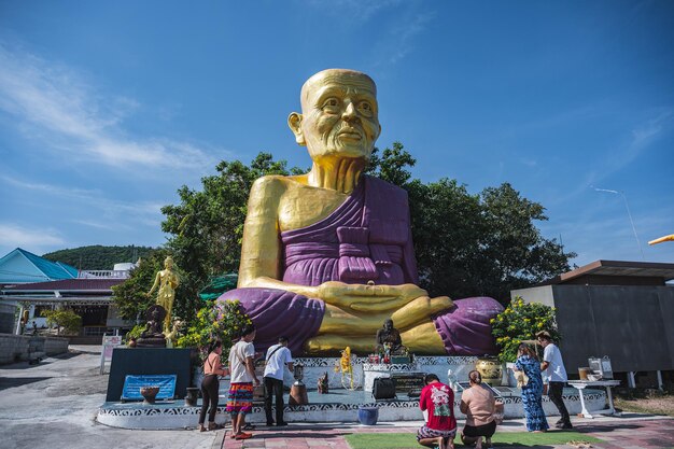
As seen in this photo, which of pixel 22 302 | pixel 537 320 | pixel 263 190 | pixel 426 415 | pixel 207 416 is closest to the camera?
pixel 426 415

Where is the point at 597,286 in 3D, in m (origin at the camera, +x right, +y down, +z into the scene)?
(5.23, 1.26, 9.97)

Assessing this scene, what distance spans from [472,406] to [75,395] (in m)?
7.14

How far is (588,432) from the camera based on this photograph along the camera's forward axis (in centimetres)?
548

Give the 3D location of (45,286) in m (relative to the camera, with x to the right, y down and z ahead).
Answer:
(-17.51, 3.76, 29.80)

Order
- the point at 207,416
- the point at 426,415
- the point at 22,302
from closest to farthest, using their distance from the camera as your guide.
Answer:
1. the point at 426,415
2. the point at 207,416
3. the point at 22,302

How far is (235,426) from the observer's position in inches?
198

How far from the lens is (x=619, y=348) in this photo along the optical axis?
986 cm

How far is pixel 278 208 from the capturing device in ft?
35.0

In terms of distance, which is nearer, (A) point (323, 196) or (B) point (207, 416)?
(B) point (207, 416)

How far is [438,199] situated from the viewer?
1515 centimetres

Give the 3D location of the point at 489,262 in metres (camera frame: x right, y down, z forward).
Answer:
(4.75, 1.17, 15.45)

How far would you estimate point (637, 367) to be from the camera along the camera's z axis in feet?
32.3

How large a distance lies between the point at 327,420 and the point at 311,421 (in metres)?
0.20

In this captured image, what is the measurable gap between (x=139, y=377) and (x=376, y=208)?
5.96 meters

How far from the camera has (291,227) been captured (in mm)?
10438

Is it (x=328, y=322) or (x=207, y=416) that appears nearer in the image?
(x=207, y=416)

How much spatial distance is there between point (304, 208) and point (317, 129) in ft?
5.80

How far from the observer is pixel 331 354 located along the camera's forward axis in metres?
8.71

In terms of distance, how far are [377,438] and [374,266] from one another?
5.33 m

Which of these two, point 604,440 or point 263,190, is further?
point 263,190

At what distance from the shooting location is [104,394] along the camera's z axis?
28.5 feet

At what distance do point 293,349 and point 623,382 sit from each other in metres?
6.96
